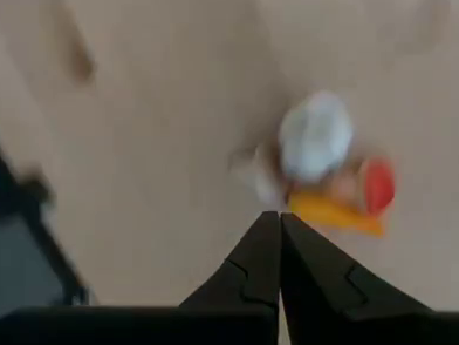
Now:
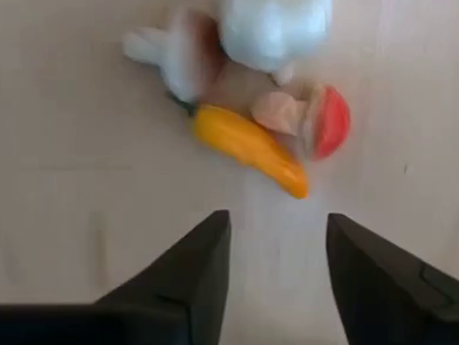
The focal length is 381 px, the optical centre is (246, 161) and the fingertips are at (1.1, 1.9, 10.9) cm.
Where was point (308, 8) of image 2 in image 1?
[330, 138]
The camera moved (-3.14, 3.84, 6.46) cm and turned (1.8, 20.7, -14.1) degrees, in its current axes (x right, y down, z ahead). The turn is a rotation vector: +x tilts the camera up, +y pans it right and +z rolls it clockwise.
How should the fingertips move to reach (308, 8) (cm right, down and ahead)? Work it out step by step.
Same point in image 1: (330, 138)
Lens distortion: small
Corrected for the turn = (330, 138) rotated by (-1.8, -20.7, 14.1) degrees = (194, 154)
Parallax in y = 154 - 8 = 146 px
Pixels from centre = 154 - 161 = -7 px
Depth = (focal length · move down - pixels from centre · move ahead) / parallax = (381 · 3.84 - (-7) · 6.46) / 146 = (1463.04 - (-45.22)) / 146 = 1508.26 / 146 = 10.3 cm
Right of the camera = (x - centre x) · depth / focal length = (308 - 246) · 10.3 / 381 = 1.7 cm
Down from the camera = (y - centre y) · depth / focal length = (8 - 161) · 10.3 / 381 = -4.1 cm
From the fingertips = (right, down, depth) - fingertips = (1.7, -4.1, 10.3) - (1.1, 1.9, 10.9) = (0.6, -6.0, -0.6) cm
If I closed now, would that point be between the fingertips? no
